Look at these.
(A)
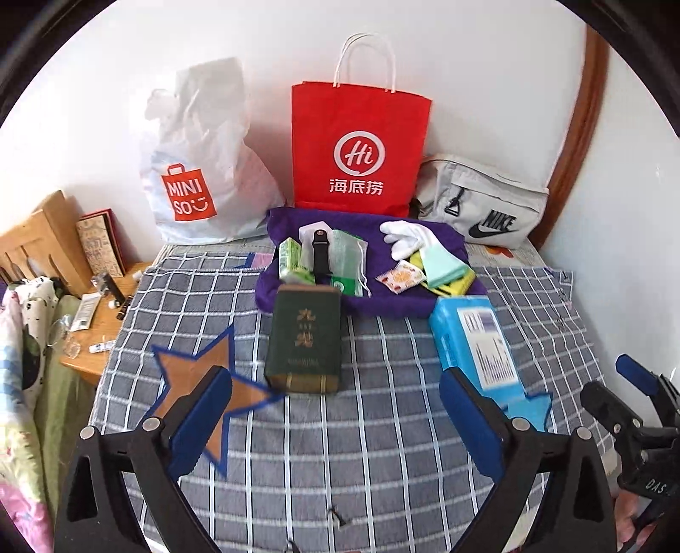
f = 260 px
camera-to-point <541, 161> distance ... 48.4 cm
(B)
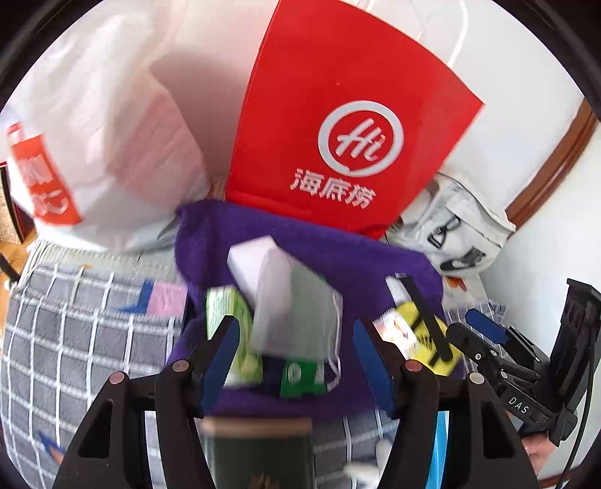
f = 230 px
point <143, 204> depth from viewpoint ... 15.8 cm
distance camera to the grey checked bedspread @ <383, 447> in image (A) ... 25.8 cm
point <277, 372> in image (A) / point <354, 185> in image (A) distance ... 34.8 cm
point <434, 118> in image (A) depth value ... 43.5 cm
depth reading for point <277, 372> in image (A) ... 24.9 cm
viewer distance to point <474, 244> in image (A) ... 52.4 cm
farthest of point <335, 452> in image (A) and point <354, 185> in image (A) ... point <354, 185> in image (A)
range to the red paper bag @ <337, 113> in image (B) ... 16.8 cm
